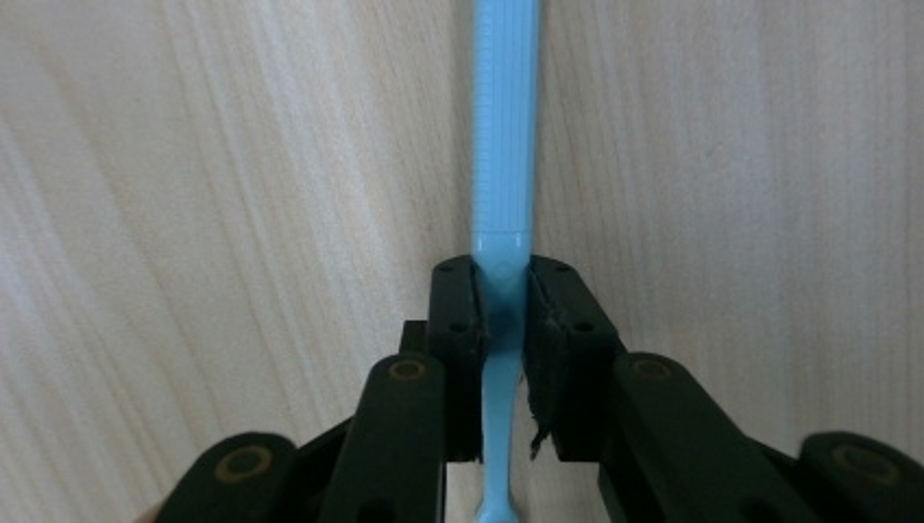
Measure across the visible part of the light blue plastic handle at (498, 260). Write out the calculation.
Actual size ≈ 1.0 cm
Edge pixels: (473, 260), (527, 261)
Size in pixels = √((527 − 473)² + (261 − 260)²) = 54 px
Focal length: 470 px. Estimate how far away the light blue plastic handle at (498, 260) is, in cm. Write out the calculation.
Distance = focal length × actual size / size in pixels = 470 × 1.0 / 54 = 8.7 cm
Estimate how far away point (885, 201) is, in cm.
10.4
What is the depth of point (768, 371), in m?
0.11
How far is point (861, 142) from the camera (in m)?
0.10
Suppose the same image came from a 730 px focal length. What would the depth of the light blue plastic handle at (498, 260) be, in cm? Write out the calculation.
Distance = focal length × actual size / size in pixels = 730 × 1.0 / 54 = 13.5 cm
